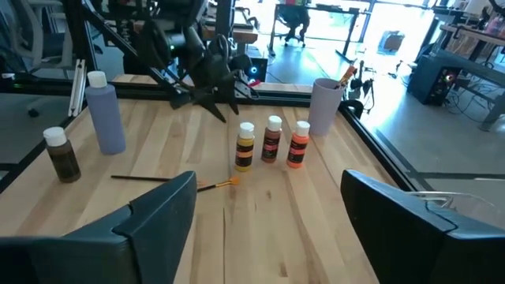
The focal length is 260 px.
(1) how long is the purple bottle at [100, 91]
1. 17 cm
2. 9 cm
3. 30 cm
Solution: 1. 17 cm
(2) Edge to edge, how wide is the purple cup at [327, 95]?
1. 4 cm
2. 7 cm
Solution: 2. 7 cm
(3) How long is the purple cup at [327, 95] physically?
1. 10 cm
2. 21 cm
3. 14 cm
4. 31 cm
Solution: 3. 14 cm
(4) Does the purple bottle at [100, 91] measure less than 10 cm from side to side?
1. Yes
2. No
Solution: 1. Yes
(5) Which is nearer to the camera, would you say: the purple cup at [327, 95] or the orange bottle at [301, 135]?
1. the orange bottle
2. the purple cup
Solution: 1. the orange bottle
